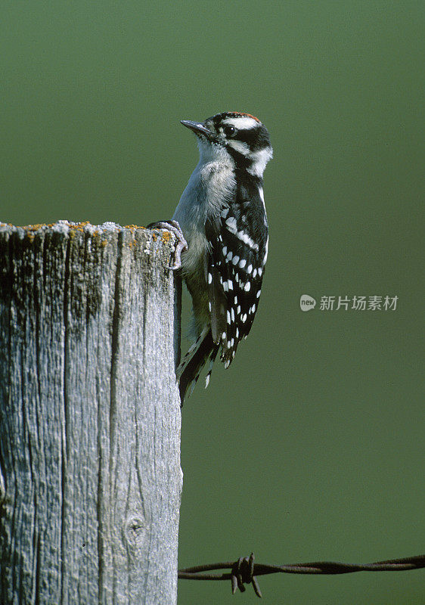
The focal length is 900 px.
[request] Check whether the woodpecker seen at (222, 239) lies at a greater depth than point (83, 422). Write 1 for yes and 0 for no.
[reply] 1
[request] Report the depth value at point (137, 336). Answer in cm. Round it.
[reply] Its depth is about 31 cm.
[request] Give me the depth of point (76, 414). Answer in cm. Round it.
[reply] It's about 30 cm away.
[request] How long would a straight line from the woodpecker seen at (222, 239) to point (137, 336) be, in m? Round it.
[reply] Around 0.16 m.
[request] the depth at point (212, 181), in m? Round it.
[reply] I'd say 0.48 m.
